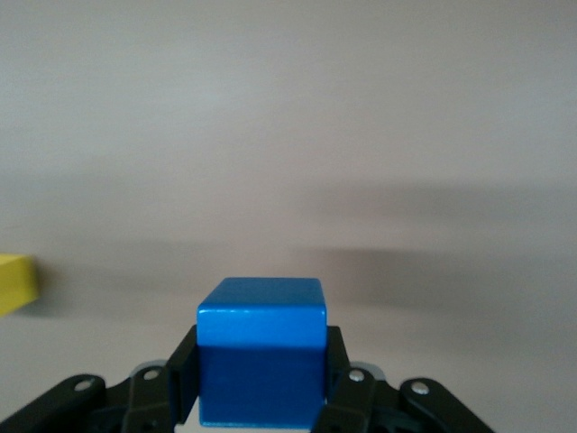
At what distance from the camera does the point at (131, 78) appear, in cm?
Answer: About 31 cm
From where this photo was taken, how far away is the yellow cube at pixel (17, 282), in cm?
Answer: About 34 cm
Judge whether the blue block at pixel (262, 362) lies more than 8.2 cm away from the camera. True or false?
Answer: True
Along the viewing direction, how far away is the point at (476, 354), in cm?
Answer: About 33 cm
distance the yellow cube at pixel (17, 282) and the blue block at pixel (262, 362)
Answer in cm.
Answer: About 33 cm
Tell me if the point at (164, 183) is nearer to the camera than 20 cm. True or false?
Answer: False
